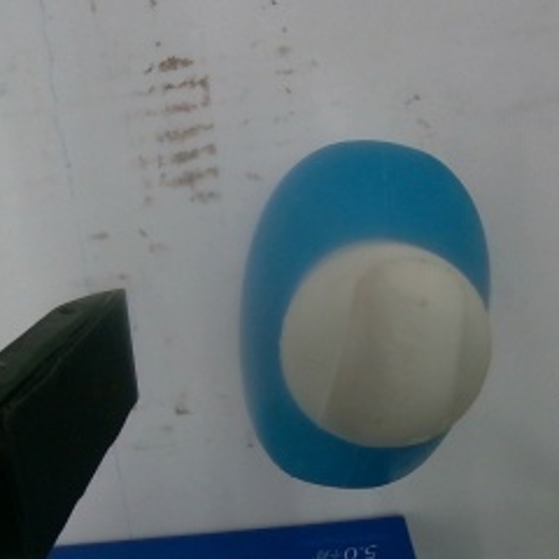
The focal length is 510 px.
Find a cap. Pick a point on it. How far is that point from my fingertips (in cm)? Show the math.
Where the fingertips would meet: at (343, 314), depth ≈ 11.4 cm
Cap: at (387, 350), depth ≈ 6.9 cm
Forward = object depth − fingertip depth = 6.9 − 11.4 = -4.5 cm
Right of the fingertips ≈ 0.2 cm
Down from the fingertips ≈ 0.2 cm
Total distance = √(forward² + right² + down²) = √((-4.5)² + 0.2² + 0.2²) = 4.5 cm
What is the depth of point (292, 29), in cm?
25.0
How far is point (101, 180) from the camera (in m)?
0.26
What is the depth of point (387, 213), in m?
0.10
